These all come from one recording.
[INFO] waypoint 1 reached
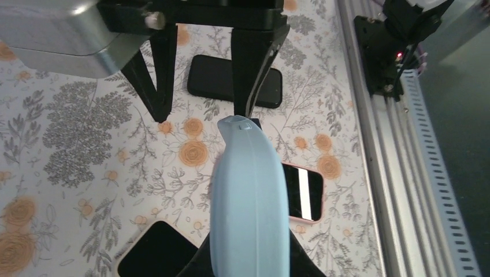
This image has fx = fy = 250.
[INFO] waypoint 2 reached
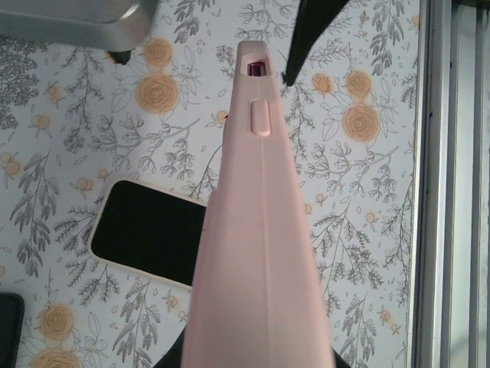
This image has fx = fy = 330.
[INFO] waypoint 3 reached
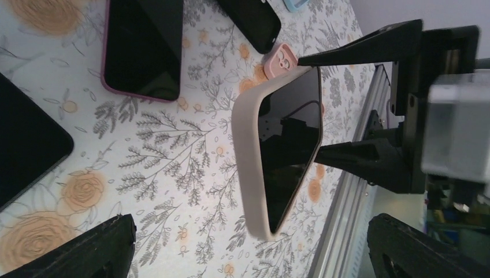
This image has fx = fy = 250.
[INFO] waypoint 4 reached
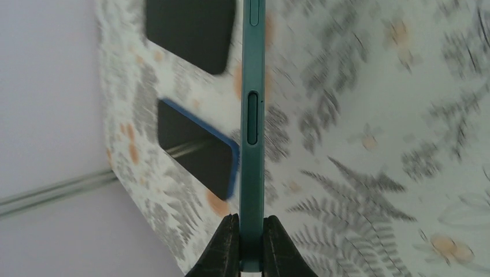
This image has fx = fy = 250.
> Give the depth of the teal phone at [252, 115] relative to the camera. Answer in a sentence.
The camera is 3 inches from the teal phone at [252, 115].
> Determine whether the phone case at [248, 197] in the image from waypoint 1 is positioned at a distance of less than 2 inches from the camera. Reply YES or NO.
NO.
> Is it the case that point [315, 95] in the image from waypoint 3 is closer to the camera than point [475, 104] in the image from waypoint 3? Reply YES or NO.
NO.
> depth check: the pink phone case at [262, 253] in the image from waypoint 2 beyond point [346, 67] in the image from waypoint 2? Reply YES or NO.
NO.
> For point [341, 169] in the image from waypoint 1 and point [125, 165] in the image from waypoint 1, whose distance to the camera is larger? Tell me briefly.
Probably point [341, 169] in the image from waypoint 1.
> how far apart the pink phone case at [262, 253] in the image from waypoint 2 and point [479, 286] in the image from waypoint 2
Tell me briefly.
About 15 inches, straight-line.
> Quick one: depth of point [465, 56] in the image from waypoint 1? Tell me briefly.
Close to 22 inches.
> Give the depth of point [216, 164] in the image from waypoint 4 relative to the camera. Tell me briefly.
About 10 inches.
